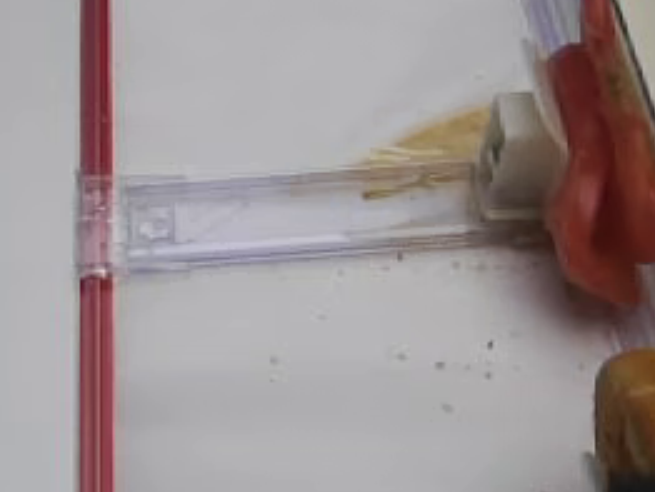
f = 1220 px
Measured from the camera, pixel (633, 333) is 0.383 meters away.
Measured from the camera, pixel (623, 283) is 0.366 meters away.
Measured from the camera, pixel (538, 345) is 0.381 meters away.
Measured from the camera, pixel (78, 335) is 0.378 meters away.
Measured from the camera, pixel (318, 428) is 0.362 meters away.
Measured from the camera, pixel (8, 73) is 0.442 meters away.
